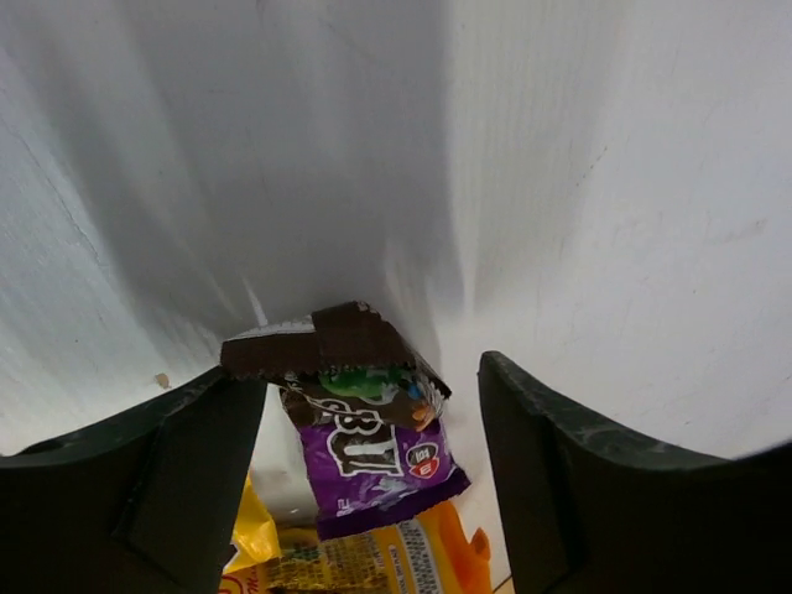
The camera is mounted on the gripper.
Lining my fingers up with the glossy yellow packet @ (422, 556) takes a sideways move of 0.9 inches right.
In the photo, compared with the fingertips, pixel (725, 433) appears lower.
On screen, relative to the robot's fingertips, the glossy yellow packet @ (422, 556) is lower.
